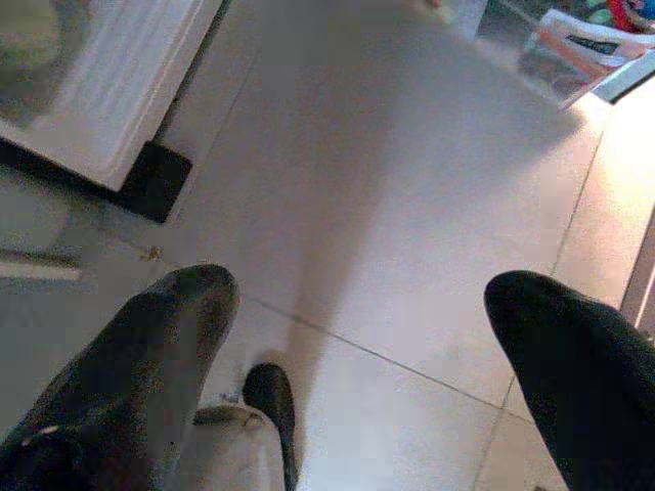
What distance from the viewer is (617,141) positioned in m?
0.677

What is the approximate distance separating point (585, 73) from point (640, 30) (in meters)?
0.106

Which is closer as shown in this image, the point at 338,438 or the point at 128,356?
the point at 128,356

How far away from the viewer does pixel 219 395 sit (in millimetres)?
632

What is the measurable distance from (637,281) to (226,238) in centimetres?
66.2

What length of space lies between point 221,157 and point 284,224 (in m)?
0.148

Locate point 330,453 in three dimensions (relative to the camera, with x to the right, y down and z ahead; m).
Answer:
(0.003, 0.326, 0.623)

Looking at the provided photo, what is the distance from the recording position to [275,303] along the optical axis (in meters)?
0.642

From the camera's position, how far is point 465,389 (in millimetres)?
634

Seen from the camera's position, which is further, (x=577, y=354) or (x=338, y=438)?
(x=338, y=438)

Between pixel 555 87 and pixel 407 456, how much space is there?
64.2 centimetres

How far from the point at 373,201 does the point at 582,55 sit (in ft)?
1.180

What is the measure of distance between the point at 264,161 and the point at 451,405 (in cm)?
48.4

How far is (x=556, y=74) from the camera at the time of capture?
2.121 ft

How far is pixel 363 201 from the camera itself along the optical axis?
2.162 feet

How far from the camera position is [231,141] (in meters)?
0.658

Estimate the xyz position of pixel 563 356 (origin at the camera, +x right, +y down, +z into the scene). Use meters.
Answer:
(0.043, 0.021, 0.075)

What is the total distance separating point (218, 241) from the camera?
0.645 meters

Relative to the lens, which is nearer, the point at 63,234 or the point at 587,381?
the point at 587,381

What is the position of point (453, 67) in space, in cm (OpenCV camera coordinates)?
(21.1, -29.1, 68.1)

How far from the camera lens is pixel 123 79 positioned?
589 millimetres
